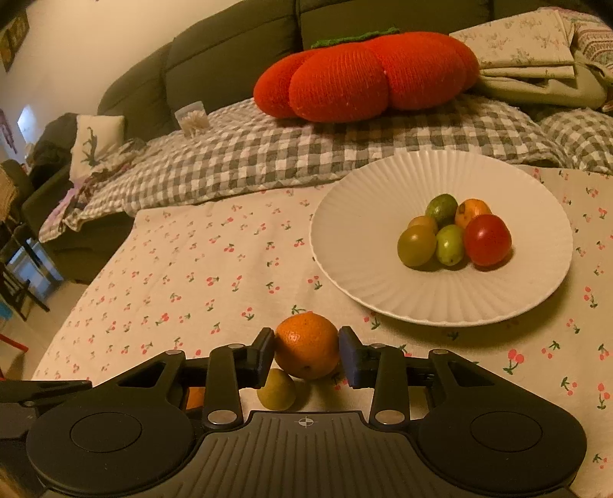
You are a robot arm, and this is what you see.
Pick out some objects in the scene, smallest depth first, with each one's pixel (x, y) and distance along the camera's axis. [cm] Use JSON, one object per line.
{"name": "small green fruit", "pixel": [278, 393], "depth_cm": 15.0}
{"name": "red tomato", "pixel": [487, 241], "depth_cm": 16.3}
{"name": "small green fruit", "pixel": [450, 249], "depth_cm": 18.5}
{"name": "small green fruit", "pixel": [416, 245], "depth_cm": 19.0}
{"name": "small orange fruit", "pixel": [429, 221], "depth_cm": 20.6}
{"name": "small green fruit", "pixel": [443, 208], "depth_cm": 21.4}
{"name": "white plate", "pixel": [355, 230], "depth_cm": 23.3}
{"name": "red pumpkin cushion", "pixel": [348, 82], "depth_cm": 27.3}
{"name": "checkered blanket", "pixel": [244, 149], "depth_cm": 38.3}
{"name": "clear plastic container", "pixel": [192, 118], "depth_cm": 54.6}
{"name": "dark green sofa", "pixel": [218, 61], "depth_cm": 74.8}
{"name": "white pillow", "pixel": [97, 137], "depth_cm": 90.7}

